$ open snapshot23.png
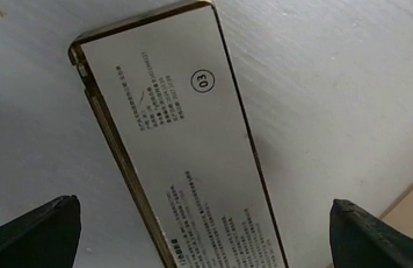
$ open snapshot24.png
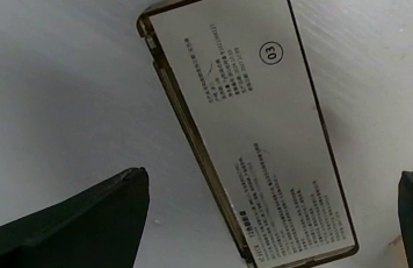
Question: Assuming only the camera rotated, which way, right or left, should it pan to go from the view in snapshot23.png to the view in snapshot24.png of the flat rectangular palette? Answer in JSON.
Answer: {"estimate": "left"}

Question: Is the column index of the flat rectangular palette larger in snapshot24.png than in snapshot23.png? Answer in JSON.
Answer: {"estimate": "yes"}

